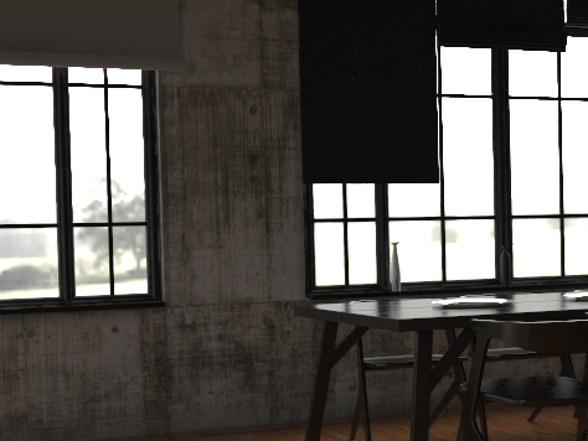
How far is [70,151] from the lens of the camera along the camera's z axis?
8.21 m

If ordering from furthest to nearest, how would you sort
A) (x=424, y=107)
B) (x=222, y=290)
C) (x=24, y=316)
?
(x=424, y=107)
(x=222, y=290)
(x=24, y=316)

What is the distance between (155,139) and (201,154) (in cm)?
36

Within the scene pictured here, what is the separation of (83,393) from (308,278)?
198 centimetres

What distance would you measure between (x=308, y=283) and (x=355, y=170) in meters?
0.99

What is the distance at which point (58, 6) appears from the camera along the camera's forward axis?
8.08 meters

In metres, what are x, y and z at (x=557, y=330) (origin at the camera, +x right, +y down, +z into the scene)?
(1.35, 0.56, 5.59)

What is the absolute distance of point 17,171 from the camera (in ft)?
26.5

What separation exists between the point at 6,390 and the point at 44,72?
2334 mm

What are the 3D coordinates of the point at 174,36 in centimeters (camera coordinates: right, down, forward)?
(-90, -138, 836)

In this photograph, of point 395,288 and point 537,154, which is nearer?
point 395,288

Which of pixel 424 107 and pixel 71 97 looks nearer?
pixel 71 97

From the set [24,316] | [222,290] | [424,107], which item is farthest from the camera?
[424,107]

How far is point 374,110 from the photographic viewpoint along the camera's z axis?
8987 mm

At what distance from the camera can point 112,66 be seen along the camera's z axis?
809 cm

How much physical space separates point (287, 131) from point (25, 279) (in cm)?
230

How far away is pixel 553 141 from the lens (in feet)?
31.7

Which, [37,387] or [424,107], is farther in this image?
[424,107]

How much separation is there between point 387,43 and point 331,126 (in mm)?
857

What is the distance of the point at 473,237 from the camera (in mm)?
9374

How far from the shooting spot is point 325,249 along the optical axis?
890cm

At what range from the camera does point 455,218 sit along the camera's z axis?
30.6 ft

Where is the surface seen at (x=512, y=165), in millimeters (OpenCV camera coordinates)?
(1902, -478, 9527)
